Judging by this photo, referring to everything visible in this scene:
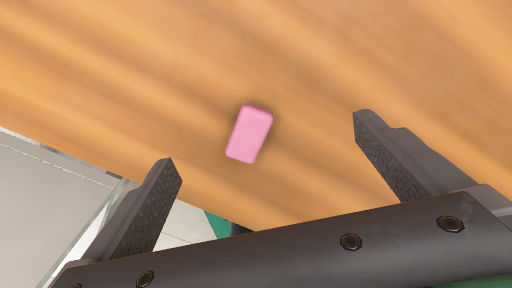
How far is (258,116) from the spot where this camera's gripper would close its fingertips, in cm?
5.0

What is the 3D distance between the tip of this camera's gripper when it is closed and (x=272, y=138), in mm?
69

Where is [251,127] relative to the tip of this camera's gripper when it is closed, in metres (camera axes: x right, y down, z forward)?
(-0.007, -0.016, 0.047)

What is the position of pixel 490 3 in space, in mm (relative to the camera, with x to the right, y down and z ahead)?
(161, -97, 172)

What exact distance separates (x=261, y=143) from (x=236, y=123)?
1.06 inches

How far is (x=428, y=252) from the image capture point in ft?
0.161

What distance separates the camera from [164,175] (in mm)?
143

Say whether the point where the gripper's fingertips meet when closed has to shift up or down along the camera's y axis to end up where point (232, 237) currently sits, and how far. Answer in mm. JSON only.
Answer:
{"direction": "down", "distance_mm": 22}

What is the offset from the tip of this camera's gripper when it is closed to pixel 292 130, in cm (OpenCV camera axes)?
(2.9, -1.5, 6.4)

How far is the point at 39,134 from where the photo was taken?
0.717 feet

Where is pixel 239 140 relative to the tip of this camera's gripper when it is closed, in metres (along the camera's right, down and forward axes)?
(-0.017, -0.006, 0.053)

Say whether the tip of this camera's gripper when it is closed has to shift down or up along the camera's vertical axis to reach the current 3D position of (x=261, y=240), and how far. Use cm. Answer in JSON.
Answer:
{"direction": "down", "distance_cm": 2.1}

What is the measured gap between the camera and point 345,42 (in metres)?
0.183

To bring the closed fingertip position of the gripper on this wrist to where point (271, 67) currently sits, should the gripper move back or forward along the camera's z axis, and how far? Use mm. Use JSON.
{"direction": "forward", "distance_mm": 39}

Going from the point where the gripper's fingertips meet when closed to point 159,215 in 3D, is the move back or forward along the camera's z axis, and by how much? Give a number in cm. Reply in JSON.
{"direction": "back", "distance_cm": 2.4}

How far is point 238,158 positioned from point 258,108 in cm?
4.7

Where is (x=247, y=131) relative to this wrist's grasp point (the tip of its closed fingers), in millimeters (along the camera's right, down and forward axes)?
(-10, -13, 49)

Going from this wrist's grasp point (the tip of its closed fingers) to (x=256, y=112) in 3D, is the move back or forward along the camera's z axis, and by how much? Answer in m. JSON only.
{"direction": "forward", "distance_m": 0.043}

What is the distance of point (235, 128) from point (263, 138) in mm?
24

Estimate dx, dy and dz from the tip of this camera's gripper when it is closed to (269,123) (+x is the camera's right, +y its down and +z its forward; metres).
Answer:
(0.008, -0.020, 0.046)
